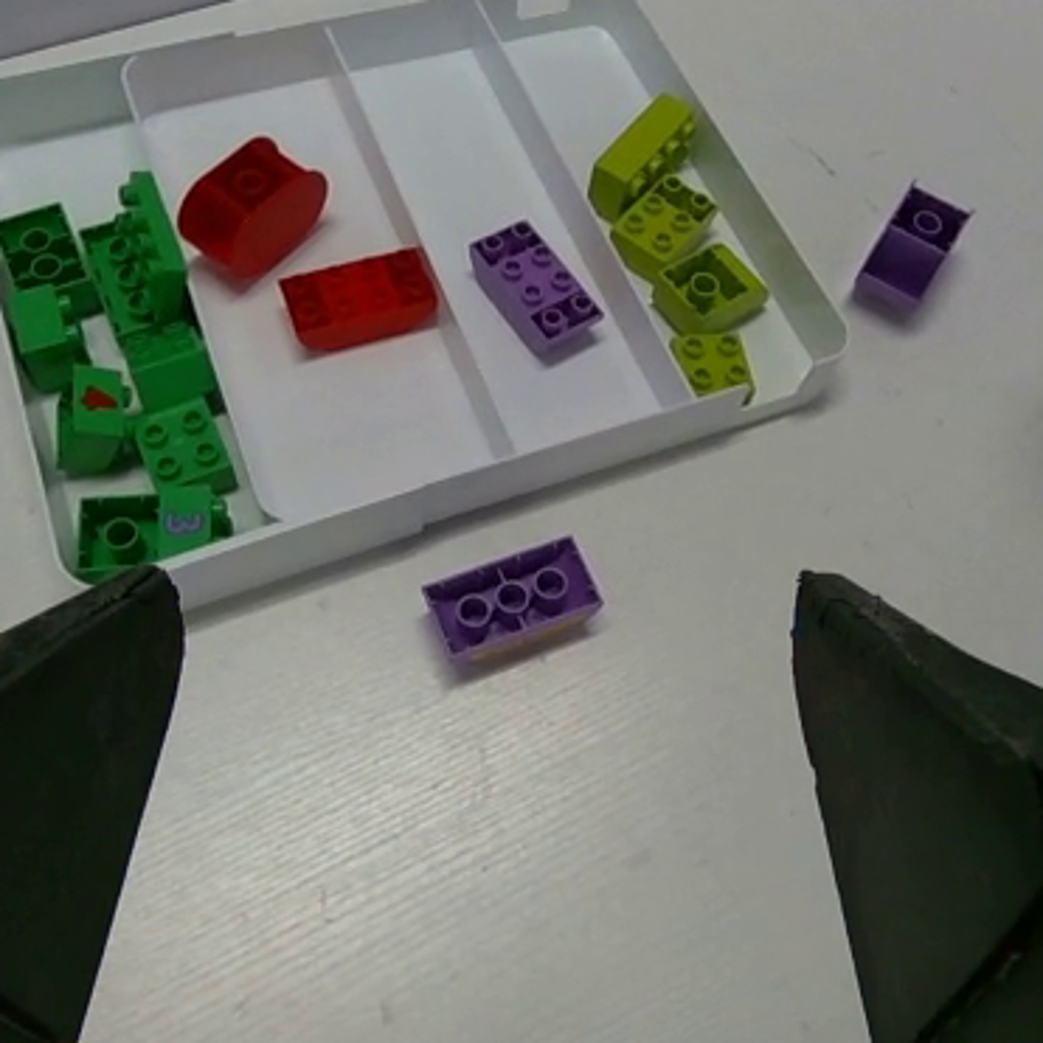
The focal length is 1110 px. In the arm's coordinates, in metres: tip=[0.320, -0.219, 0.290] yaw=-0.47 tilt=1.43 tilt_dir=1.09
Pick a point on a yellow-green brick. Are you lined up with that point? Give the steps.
Yellow-green brick: at (650, 150)
Going straight down, the gripper lands at: (423, 929)
Gap right in the picture ≈ 0.089 m
Gap up in the picture ≈ 0.342 m
Picture right, in the arm's axes = (cos(yaw), sin(yaw)) = (cos(-0.47), sin(-0.47)) = (0.892, -0.453)
Picture up, in the arm's axes = (-sin(yaw), cos(yaw)) = (0.453, 0.892)
Move = gap right × picture right + gap up × picture up = 0.089 × (0.892, -0.453) + 0.342 × (0.453, 0.892) = (0.234, 0.265) m
Target = tip + move = (0.320, -0.219) + (0.234, 0.265) = (0.554, 0.046) m
Length of the move = √(0.234² + 0.265²) = 0.354 m
Lined up (within 0.02 m)? 0.354 ≥ 0.02, so no
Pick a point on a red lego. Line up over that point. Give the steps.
Red lego: at (352, 305)
Going straight down, the gripper lands at: (423, 929)
Gap right in the picture ≈ -0.045 m
Gap up in the picture ≈ 0.247 m
Picture right, in the arm's axes = (cos(yaw), sin(yaw)) = (cos(-0.47), sin(-0.47)) = (0.892, -0.453)
Picture up, in the arm's axes = (-sin(yaw), cos(yaw)) = (0.453, 0.892)
Move = gap right × picture right + gap up × picture up = -0.045 × (0.892, -0.453) + 0.247 × (0.453, 0.892) = (0.072, 0.241) m
Target = tip + move = (0.320, -0.219) + (0.072, 0.241) = (0.392, 0.022) m
Length of the move = √(0.072² + 0.241²) = 0.252 m
Lined up to begin with (within 0.02 m)? 0.252 ≥ 0.02, so no
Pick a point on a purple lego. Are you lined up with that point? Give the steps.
Purple lego: at (532, 290)
Going straight down, the gripper lands at: (423, 929)
Gap right in the picture ≈ 0.034 m
Gap up in the picture ≈ 0.263 m
Picture right, in the arm's axes = (cos(yaw), sin(yaw)) = (cos(-0.47), sin(-0.47)) = (0.892, -0.453)
Picture up, in the arm's axes = (-sin(yaw), cos(yaw)) = (0.453, 0.892)
Move = gap right × picture right + gap up × picture up = 0.034 × (0.892, -0.453) + 0.263 × (0.453, 0.892) = (0.149, 0.219) m
Target = tip + move = (0.320, -0.219) + (0.149, 0.219) = (0.469, 0.000) m
Length of the move = √(0.149² + 0.219²) = 0.265 m
Lined up (within 0.02 m)? 0.265 ≥ 0.02, so no
